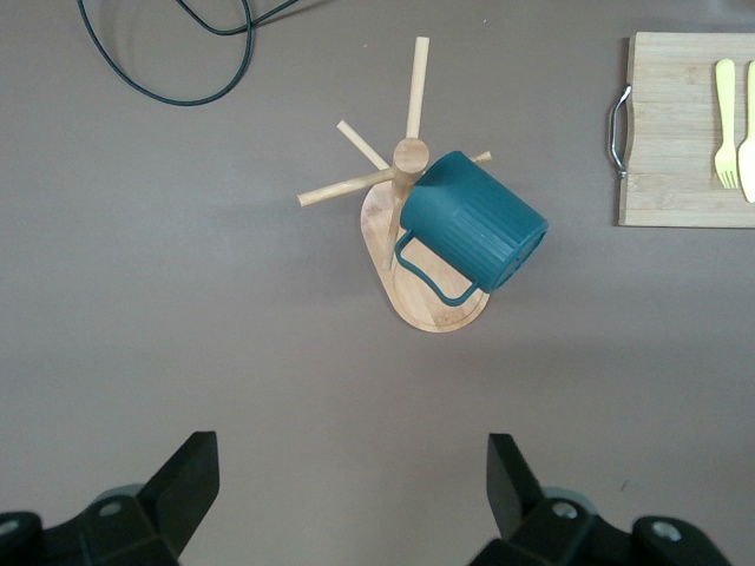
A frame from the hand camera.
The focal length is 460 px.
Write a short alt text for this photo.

A teal mug hangs on a wooden mug tree, seen from above between a dark cable and a cutting board.

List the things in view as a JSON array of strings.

["mug", "wooden mug rack", "cutting board", "two wooden utensils", "dark cable", "black gripper fingers", "grey surface"]

what's the in-plane offset to the cup near (x=478, y=231) from the tool tip's line
Give it in centimeters. A rough figure will do. Write numbers in words.

Right: eight centimetres, up: nine centimetres

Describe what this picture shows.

Seen from above, a grey surface holds a wooden rack with a teal mug on one of its pegs, a wooden board with utensils at the right, a looped dark cable at the top left, and two black gripper fingers at the bottom.

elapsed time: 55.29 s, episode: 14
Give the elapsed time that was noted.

The elapsed time is 55.29 s.

